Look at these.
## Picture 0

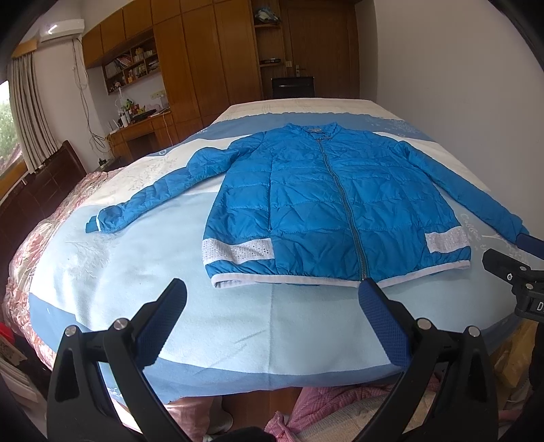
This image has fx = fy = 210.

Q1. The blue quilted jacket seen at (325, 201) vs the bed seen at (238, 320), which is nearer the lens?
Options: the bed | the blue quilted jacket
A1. the bed

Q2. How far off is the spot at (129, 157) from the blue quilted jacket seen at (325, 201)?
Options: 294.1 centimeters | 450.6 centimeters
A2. 294.1 centimeters

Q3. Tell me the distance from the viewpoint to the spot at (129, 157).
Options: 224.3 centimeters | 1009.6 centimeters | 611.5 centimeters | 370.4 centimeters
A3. 224.3 centimeters

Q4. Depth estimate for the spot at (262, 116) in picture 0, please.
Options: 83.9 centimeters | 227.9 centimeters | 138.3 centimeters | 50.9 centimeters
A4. 83.9 centimeters

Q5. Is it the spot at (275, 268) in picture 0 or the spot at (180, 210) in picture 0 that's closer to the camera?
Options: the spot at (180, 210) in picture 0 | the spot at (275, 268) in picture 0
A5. the spot at (275, 268) in picture 0

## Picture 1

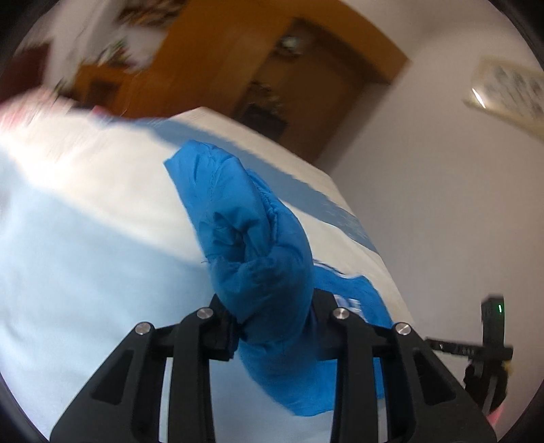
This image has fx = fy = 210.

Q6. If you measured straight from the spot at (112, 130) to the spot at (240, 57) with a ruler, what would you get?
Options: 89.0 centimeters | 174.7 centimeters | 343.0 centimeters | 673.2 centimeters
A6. 174.7 centimeters

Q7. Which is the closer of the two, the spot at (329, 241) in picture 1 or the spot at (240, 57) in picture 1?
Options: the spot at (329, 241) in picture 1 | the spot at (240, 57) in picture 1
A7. the spot at (329, 241) in picture 1

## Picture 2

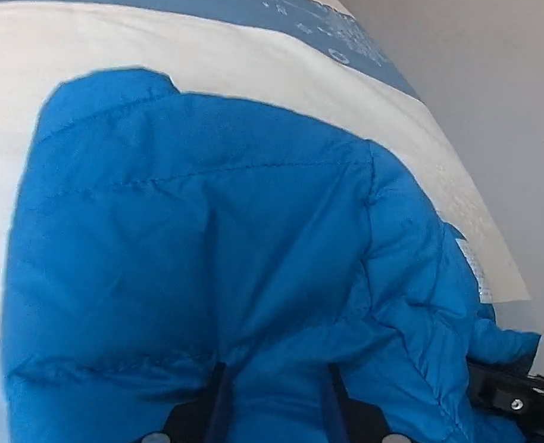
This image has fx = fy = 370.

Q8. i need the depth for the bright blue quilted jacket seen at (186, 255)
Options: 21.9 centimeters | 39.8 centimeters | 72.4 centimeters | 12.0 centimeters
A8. 12.0 centimeters

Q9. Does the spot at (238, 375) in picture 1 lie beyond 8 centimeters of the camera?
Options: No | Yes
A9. Yes

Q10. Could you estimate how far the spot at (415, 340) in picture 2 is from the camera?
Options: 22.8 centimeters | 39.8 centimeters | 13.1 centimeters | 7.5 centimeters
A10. 13.1 centimeters

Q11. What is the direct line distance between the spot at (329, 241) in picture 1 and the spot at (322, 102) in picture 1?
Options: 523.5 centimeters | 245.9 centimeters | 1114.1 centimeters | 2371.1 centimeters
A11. 245.9 centimeters

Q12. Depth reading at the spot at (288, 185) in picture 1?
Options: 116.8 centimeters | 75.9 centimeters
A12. 75.9 centimeters

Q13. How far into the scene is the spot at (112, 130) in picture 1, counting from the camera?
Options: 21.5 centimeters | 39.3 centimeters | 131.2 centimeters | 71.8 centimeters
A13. 39.3 centimeters

